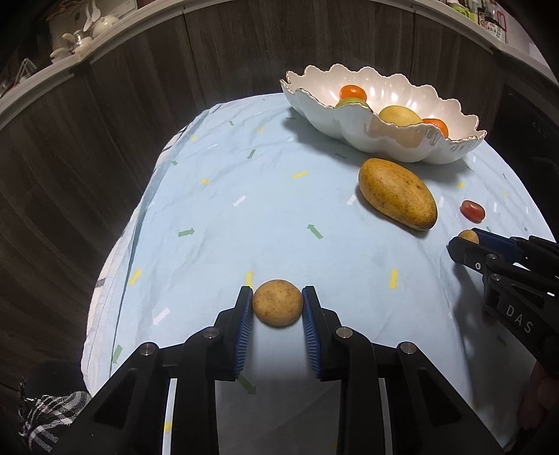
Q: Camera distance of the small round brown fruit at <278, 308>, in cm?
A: 10.4 cm
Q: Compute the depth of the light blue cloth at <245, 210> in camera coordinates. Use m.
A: 0.172 m
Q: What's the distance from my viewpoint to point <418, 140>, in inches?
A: 5.6 in
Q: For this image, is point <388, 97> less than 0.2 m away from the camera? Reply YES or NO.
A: NO
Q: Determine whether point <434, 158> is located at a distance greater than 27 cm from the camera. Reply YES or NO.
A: NO
